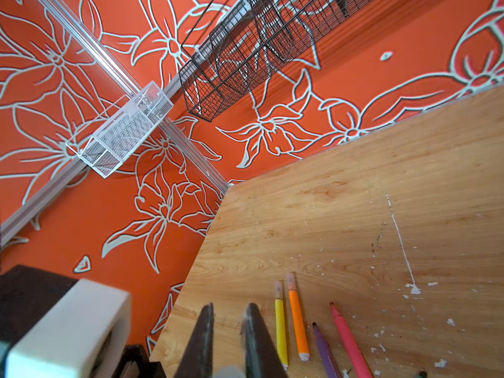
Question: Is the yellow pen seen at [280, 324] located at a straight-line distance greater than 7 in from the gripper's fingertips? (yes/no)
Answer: Yes.

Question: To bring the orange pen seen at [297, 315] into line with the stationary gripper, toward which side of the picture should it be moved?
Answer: left

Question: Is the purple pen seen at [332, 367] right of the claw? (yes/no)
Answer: Yes.

